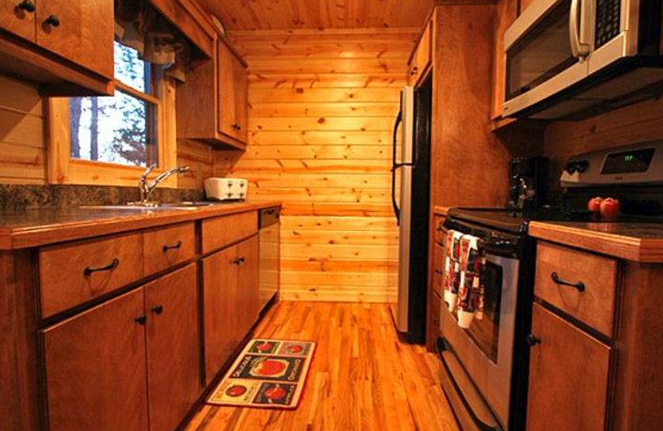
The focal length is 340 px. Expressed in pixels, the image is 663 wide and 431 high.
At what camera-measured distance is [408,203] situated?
2.28 meters

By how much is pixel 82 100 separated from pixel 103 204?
517 millimetres

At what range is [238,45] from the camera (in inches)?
127

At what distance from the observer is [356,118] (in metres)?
3.15

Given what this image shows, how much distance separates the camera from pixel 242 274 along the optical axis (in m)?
2.13

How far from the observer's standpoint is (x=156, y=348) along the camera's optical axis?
118 cm

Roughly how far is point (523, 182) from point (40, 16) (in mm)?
2160

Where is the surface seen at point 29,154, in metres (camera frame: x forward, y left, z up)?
(1.38, 1.21, 0.24)

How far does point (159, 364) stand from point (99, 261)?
488 mm

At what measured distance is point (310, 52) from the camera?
3.16 metres

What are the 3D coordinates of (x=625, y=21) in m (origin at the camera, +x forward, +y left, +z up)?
(0.96, -0.81, 0.54)

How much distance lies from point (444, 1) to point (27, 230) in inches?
90.4

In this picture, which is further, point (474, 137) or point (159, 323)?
point (474, 137)

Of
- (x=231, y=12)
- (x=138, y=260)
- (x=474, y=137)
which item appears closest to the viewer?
(x=138, y=260)

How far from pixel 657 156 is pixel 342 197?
88.9 inches

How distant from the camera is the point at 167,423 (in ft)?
4.12

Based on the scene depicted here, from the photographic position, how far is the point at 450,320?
1.65 m

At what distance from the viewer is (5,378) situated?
70 cm

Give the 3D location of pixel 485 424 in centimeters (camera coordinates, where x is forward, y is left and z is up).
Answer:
(122, -55, -74)

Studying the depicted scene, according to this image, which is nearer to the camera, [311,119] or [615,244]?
[615,244]

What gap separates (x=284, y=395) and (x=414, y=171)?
154 centimetres

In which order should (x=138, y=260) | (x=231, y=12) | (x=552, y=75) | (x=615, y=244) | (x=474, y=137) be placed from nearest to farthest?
1. (x=615, y=244)
2. (x=138, y=260)
3. (x=552, y=75)
4. (x=474, y=137)
5. (x=231, y=12)

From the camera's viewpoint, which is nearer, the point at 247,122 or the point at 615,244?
the point at 615,244
